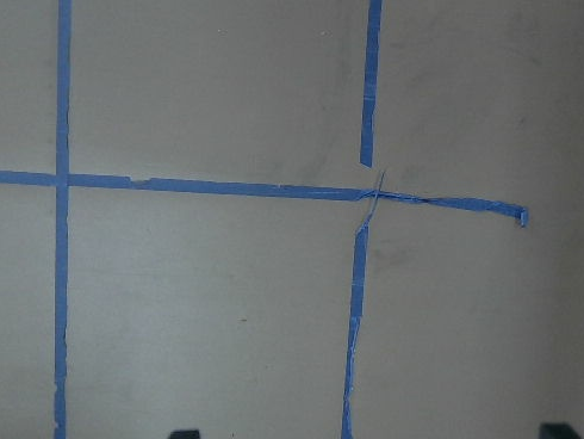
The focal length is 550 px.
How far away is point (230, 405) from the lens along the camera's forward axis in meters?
0.468

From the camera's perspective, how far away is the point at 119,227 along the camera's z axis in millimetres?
461

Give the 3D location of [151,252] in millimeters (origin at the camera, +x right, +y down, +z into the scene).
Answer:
(-115, 27, 461)

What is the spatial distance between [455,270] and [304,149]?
15.9 cm

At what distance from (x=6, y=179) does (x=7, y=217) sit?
31mm

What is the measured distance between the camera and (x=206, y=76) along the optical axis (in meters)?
0.448

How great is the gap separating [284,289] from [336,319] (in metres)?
0.050

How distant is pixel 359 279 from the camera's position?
45.4cm

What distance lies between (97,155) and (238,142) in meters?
0.115

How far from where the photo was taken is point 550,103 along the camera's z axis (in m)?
0.435

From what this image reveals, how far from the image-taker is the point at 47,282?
46.7 cm

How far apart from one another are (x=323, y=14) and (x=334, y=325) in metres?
0.249

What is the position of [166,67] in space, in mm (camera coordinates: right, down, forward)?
(-99, -120, 449)

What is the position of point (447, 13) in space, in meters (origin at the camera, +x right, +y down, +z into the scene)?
(0.122, -0.161, 0.434)

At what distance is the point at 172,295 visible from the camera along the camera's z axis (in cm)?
46.3

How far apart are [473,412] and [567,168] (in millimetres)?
218

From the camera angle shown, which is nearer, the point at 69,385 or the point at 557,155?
the point at 557,155

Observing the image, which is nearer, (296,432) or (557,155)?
(557,155)

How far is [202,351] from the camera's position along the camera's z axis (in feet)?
1.527

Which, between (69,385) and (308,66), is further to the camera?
(69,385)

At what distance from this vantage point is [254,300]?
1.509ft
